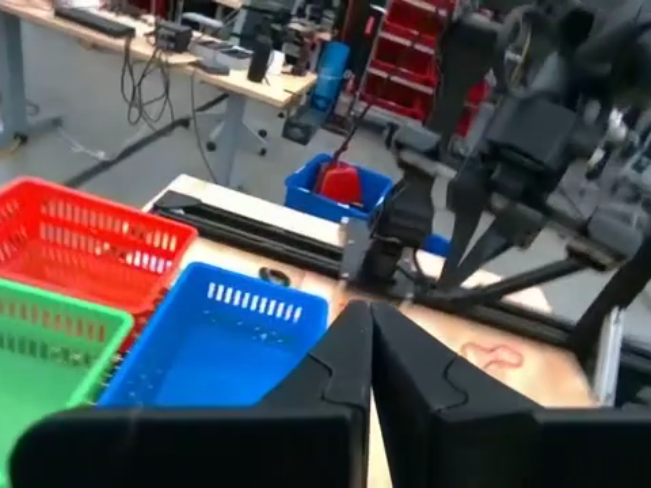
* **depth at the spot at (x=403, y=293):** 28 in.
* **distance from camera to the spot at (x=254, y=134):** 126 in.
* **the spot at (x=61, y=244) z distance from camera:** 15 in.
